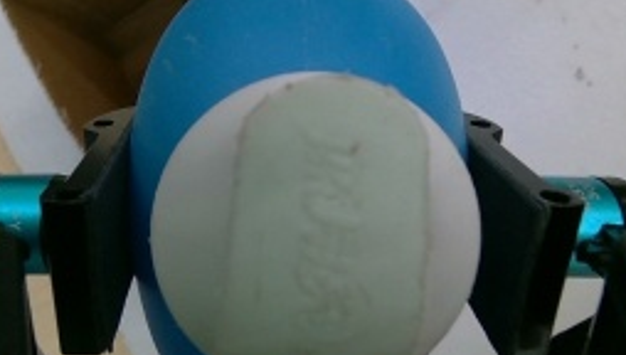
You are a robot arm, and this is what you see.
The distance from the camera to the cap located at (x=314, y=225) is 6.3 cm.
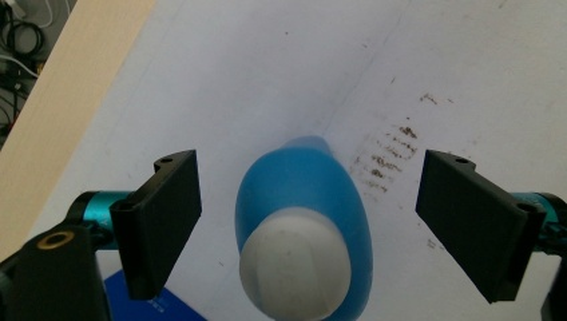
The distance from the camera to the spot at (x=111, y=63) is 30.3 cm.
